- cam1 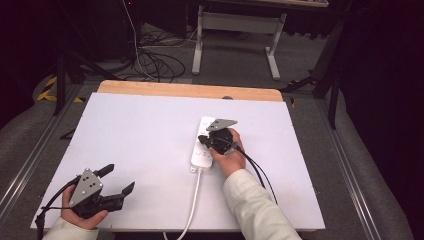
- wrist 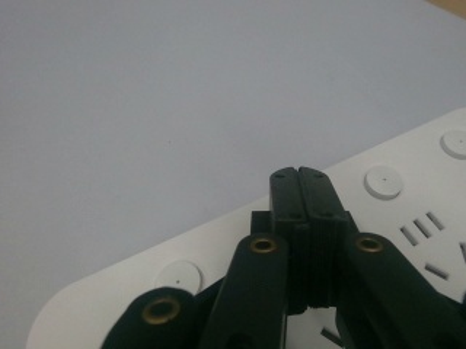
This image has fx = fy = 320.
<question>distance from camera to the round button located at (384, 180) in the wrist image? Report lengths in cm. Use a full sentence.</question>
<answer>The z-distance from the camera to the round button located at (384, 180) in the wrist image is 12.6 cm.</answer>
